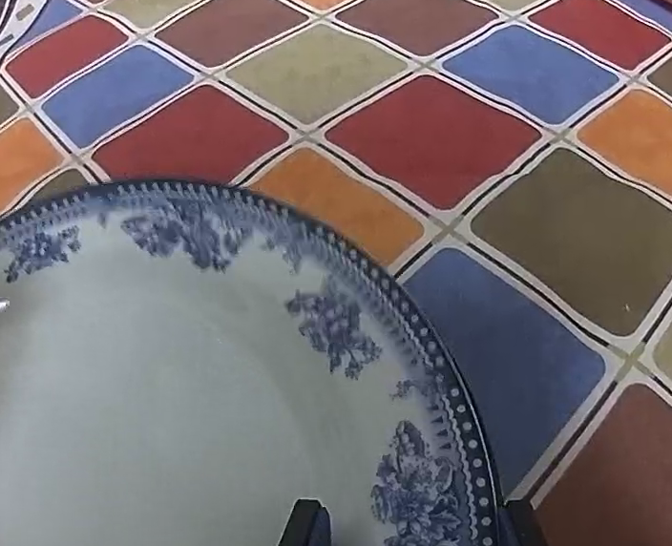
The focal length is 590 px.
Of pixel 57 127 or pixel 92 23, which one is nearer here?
pixel 57 127

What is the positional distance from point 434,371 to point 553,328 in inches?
2.39

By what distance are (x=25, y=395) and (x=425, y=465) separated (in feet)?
0.377

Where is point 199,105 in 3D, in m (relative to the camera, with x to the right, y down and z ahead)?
(-0.061, -0.075, 0.249)

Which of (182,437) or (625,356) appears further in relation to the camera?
(625,356)

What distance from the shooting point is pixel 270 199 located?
16.6 centimetres

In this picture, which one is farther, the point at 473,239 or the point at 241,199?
the point at 473,239

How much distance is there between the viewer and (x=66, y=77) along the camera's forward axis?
28.3 centimetres

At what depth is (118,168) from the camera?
0.749 feet

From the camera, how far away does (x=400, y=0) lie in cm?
29.8

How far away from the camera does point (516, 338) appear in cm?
16.6

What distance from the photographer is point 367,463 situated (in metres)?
0.118

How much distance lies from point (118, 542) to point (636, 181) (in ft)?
0.693

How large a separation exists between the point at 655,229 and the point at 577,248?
0.114 ft

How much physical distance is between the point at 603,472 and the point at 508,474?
0.027 m

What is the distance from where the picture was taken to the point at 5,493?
13.3 cm

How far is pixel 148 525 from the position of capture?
4.97 inches

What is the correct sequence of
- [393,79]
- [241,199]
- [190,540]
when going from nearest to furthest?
1. [190,540]
2. [241,199]
3. [393,79]

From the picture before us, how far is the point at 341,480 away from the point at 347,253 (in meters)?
0.058

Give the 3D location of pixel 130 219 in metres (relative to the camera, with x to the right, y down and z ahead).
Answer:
(-0.063, -0.018, 0.171)

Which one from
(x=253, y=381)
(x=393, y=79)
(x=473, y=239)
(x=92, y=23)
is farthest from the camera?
(x=92, y=23)

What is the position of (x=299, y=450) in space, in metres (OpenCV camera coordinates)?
(-0.009, 0.039, 0.128)

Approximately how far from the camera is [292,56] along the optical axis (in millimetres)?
268
